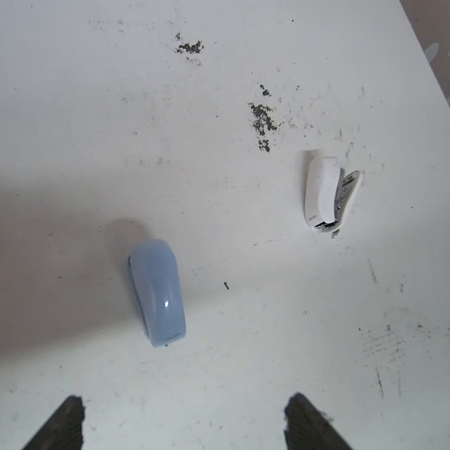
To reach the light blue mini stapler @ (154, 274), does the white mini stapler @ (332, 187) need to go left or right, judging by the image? Left
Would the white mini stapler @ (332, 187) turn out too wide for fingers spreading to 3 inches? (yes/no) No
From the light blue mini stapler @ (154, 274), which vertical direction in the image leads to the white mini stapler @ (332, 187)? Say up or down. Up
